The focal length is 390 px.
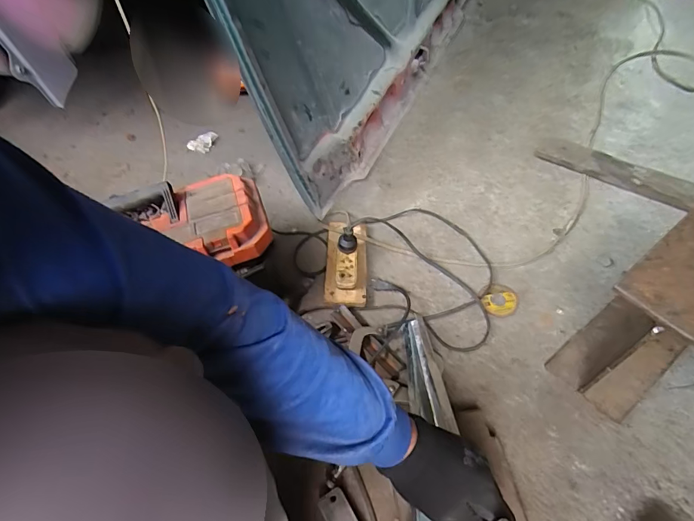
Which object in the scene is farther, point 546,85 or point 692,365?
point 546,85

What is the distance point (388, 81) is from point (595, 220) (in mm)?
599

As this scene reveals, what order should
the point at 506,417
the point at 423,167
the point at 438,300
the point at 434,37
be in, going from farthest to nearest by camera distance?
the point at 434,37 → the point at 423,167 → the point at 438,300 → the point at 506,417

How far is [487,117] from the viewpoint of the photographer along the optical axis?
1.064m

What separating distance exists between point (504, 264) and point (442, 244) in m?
0.131

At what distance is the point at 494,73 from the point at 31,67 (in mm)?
1136

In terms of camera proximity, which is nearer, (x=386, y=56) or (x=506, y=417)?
(x=506, y=417)

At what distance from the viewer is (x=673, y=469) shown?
21.57 inches

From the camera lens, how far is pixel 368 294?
770 mm

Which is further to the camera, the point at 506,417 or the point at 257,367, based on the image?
the point at 506,417

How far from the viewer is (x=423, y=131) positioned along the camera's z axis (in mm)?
1060

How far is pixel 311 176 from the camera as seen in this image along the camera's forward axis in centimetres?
81.0

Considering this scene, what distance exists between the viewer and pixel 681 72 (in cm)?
109.7

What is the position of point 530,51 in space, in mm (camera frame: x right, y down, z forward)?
(598, -682, 1276)

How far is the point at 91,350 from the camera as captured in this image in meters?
0.212

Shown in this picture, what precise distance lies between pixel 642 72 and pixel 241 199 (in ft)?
3.983

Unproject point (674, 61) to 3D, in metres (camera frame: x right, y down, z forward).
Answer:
(0.947, -0.574, 1.130)

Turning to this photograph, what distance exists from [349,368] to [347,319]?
0.349m

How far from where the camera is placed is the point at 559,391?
63.0 centimetres

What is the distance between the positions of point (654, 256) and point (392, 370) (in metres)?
0.403

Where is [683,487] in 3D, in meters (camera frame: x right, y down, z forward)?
(0.462, 0.312, 0.537)

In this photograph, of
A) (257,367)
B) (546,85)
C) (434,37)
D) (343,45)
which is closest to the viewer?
(257,367)

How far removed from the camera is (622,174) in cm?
86.8
